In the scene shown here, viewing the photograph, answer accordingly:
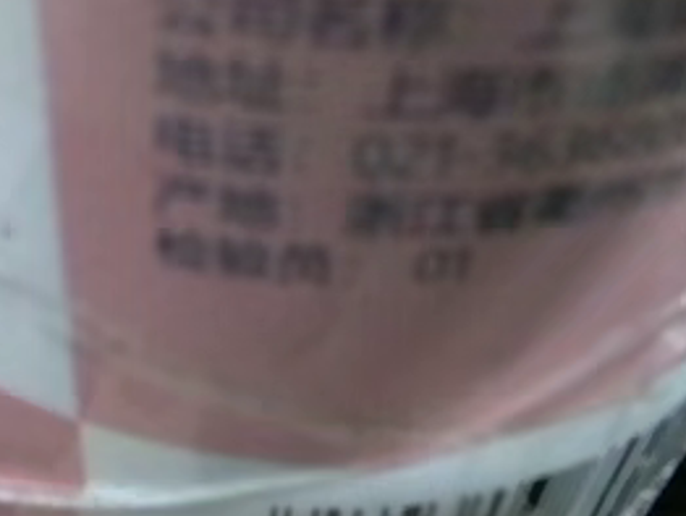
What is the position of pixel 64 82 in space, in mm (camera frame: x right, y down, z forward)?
(-12, -8, 42)

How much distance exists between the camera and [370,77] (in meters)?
0.04

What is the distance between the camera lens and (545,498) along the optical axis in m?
0.06

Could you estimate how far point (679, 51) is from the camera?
0.05 metres

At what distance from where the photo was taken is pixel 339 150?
45 millimetres

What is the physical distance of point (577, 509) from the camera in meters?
0.06

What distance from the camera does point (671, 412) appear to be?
0.205 feet

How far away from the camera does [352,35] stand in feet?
0.14

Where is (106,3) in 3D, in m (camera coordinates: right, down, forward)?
(-0.010, -0.010, 0.040)

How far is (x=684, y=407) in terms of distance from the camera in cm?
6.3

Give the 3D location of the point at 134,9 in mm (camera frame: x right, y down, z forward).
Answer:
(-8, -10, 40)

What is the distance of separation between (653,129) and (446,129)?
0.01 m

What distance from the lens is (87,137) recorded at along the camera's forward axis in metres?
0.04
